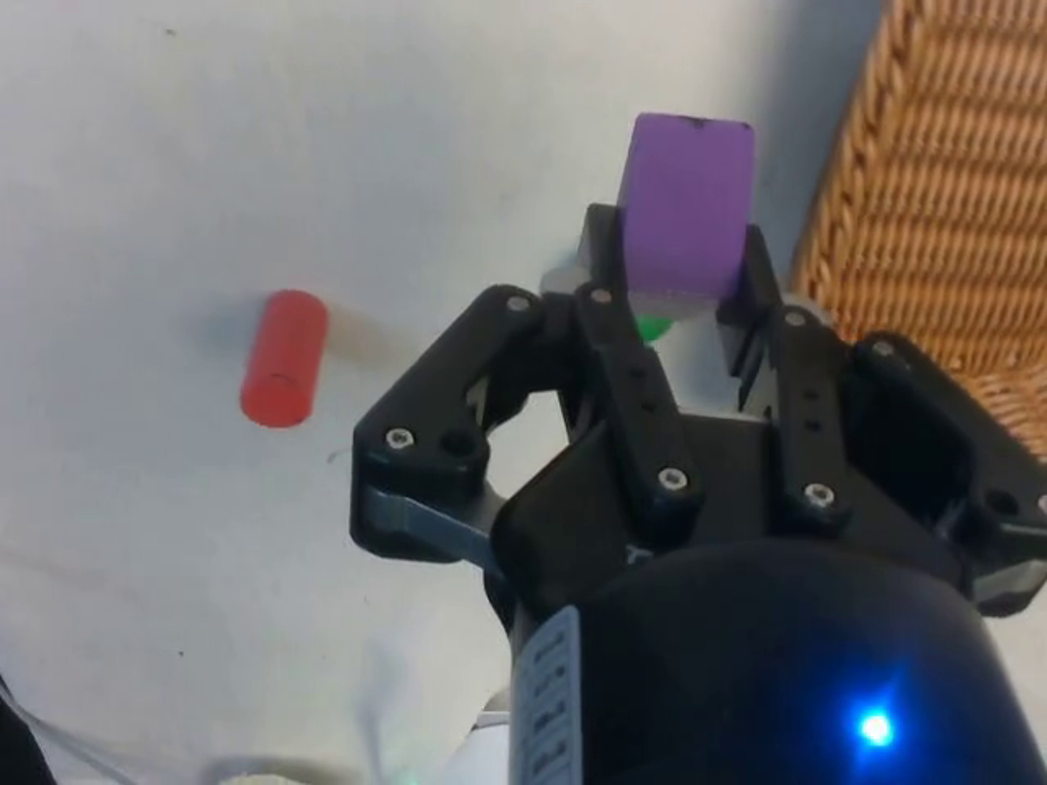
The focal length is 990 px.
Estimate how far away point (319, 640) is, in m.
0.628
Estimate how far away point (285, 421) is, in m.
0.410
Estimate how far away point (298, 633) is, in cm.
62.2
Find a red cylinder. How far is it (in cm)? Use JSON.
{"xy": [278, 391], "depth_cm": 39.9}
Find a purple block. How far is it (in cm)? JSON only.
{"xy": [689, 237], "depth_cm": 22.3}
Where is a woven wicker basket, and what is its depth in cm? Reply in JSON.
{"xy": [925, 236], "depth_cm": 40.9}
